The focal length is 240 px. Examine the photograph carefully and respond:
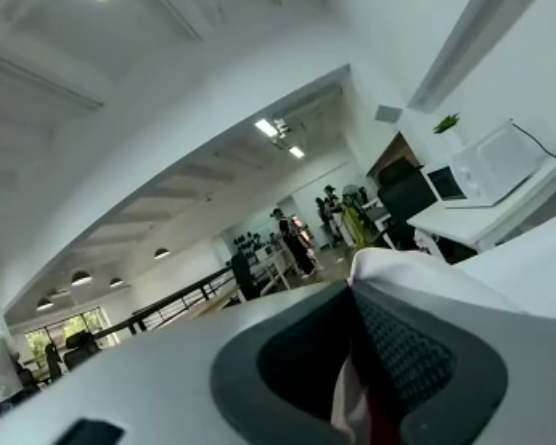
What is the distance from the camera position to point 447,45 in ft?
2.490

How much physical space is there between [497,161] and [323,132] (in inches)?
165.09

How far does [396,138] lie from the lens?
8.268 feet

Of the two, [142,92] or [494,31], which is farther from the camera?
[142,92]

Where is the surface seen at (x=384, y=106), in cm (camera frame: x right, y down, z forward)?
(83.7, -92.1, 165.5)

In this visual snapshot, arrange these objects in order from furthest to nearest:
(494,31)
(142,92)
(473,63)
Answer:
(142,92)
(473,63)
(494,31)

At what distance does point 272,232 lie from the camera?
5.058 m

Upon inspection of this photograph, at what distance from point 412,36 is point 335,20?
1191 millimetres

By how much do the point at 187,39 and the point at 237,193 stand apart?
10.297 feet

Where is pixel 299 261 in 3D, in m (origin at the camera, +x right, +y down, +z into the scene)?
(0.439, 0.818, 5.216)

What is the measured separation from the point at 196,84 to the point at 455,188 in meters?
2.386

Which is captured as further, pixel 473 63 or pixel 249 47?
pixel 249 47

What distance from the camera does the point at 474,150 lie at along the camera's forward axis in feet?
2.123

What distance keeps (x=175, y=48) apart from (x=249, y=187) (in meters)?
3.013

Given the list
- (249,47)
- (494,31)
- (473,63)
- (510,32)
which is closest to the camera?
(510,32)

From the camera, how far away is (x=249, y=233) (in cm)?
518.9

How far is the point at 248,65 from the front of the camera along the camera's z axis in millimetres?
1994

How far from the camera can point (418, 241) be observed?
160.3 cm

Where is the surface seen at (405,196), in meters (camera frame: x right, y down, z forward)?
(1.033, -0.181, 1.792)

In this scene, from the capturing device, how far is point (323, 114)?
438.6cm

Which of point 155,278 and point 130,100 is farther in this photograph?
point 155,278

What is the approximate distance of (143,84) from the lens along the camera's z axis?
2.333 metres

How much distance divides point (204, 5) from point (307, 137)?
3.147 metres
